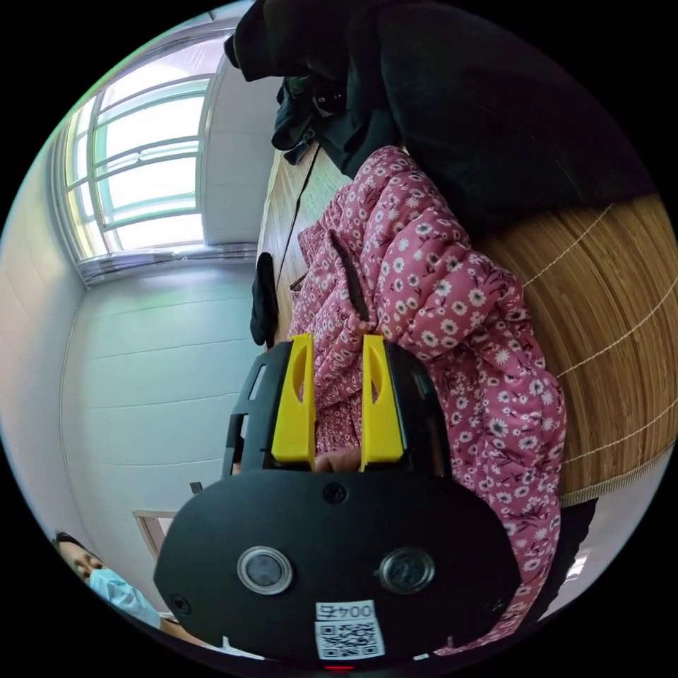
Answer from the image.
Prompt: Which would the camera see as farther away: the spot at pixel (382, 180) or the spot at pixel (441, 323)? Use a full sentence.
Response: Out of the spot at pixel (382, 180) and the spot at pixel (441, 323), the one further from the camera is the spot at pixel (382, 180).

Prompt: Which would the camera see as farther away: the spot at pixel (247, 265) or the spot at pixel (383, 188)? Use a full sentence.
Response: Out of the spot at pixel (247, 265) and the spot at pixel (383, 188), the one further from the camera is the spot at pixel (247, 265).

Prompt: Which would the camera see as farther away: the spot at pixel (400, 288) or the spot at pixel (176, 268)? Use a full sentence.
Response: Out of the spot at pixel (400, 288) and the spot at pixel (176, 268), the one further from the camera is the spot at pixel (176, 268).

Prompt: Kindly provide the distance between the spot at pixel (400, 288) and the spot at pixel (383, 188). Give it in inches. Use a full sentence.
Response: Going straight from the spot at pixel (400, 288) to the spot at pixel (383, 188) covers 4.3 inches.

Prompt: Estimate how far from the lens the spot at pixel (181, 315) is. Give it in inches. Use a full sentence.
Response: The image puts the spot at pixel (181, 315) at a depth of 77.4 inches.

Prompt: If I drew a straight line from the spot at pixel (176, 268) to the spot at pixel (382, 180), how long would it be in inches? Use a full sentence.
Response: The straight-line distance between the spot at pixel (176, 268) and the spot at pixel (382, 180) is 126.4 inches.

